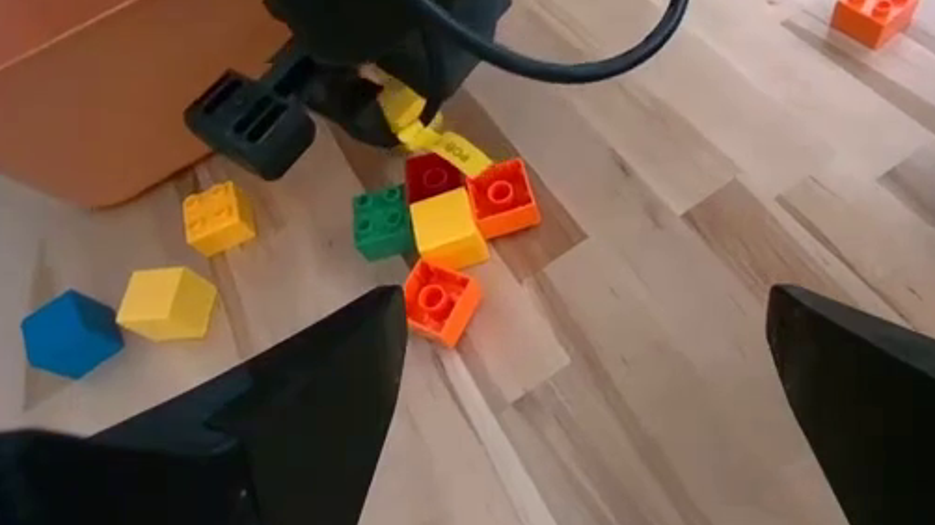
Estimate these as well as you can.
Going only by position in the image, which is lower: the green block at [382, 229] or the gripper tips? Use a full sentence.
In the image, the gripper tips appear lower than the green block at [382, 229].
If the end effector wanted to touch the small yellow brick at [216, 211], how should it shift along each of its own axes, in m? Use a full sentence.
In the tool frame, the offset from the fingertips to the small yellow brick at [216, 211] is 0.193 m to the left, 0.067 m down and 0.222 m forward.
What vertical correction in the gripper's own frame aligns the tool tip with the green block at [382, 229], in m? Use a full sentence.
The TCP, moving up or down in the gripper frame to center on the green block at [382, 229], needs to go 0.068 m down.
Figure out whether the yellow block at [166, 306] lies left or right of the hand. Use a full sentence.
To bring the tool in line with the yellow block at [166, 306], nudge it left.
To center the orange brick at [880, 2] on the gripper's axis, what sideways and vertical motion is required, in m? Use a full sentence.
The alignment correction needed for the orange brick at [880, 2] in the gripper frame is 0.181 m to the right and 0.044 m up.
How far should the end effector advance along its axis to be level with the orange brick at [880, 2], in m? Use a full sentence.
Along where the gripper points, the separation between its tips and the orange brick at [880, 2] is 0.259 m.
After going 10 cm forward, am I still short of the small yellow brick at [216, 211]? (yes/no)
yes
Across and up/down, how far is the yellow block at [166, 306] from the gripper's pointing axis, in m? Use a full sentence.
Aligning the claw with the yellow block at [166, 306] in the end effector's frame takes 0.199 m to the left and 0.099 m down.
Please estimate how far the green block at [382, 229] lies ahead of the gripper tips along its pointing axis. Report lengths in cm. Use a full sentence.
To be level with the green block at [382, 229], the gripper must still advance 19.8 cm.
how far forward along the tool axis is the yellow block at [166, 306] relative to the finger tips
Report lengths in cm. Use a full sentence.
Moving straight along its axis, the tool tip reaches the level of the yellow block at [166, 306] after 17.0 cm.
